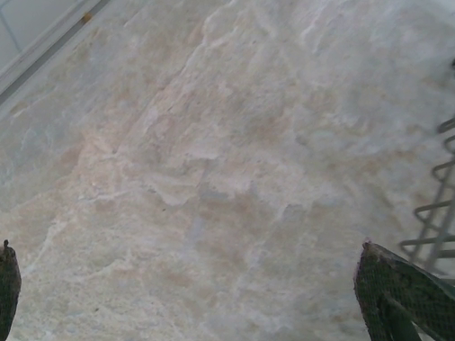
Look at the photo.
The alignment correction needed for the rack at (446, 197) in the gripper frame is 23 centimetres right and 11 centimetres down.
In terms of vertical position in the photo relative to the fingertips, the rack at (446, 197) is further up.
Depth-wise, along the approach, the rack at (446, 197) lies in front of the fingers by 18 centimetres.
